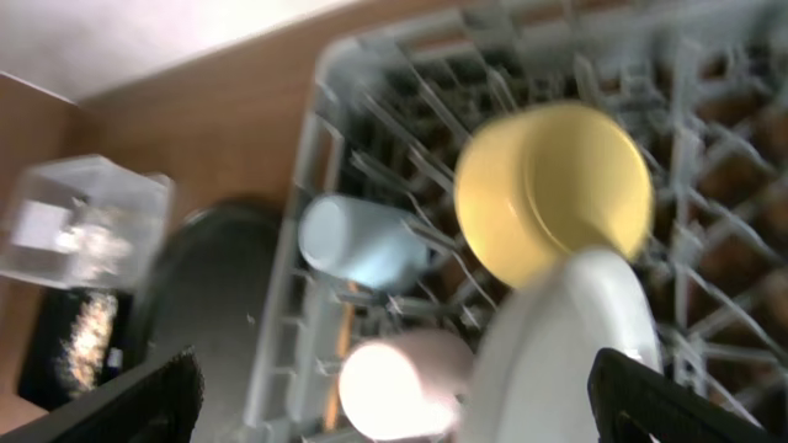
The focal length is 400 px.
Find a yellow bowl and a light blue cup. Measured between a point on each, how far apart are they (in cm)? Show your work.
Yellow bowl: pixel (554, 195), depth ≈ 21.1 cm
Light blue cup: pixel (360, 246), depth ≈ 28.8 cm
Difference across the image ≈ 11.3 cm
Depth difference = 28.8 − 21.1 = 7.7 cm
Distance = √(difference across the image² + depth difference²) = √(11.3² + 7.7²) = 13.7 cm
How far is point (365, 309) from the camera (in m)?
0.371
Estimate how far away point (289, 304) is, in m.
0.324
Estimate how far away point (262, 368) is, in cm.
30.3
